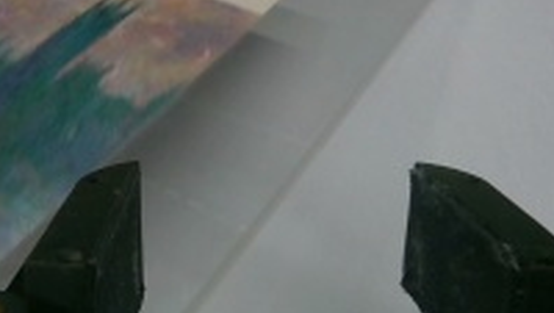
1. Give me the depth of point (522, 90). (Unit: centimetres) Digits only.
23.7
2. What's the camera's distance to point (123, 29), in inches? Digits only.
10.6
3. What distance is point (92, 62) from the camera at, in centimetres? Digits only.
25.8
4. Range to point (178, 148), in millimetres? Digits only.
227
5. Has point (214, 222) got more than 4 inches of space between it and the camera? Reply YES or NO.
YES.
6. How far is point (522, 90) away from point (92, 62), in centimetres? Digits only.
17.5
